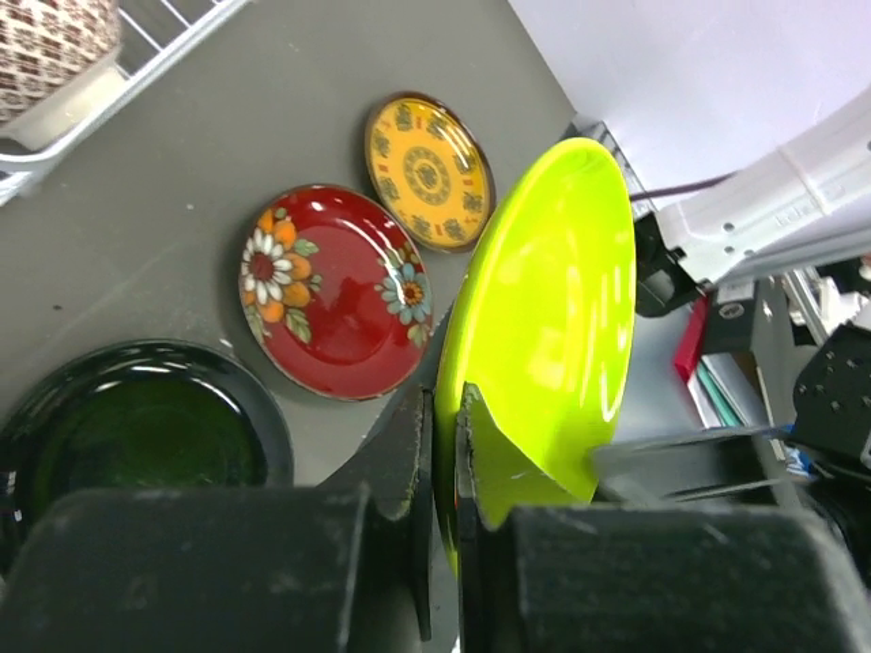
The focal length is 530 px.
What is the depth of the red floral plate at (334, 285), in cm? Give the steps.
True size ~ 15.5 cm
Edge pixels: (265, 211), (406, 376)
Size in the image = sqrt((406 - 265)**2 + (376 - 211)**2) = 217 px
Distance = focal length * true size / size in the image = 530 * 15.5 / 217 = 37.9 cm
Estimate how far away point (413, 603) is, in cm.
6.2
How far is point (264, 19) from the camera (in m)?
0.400
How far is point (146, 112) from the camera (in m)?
0.328
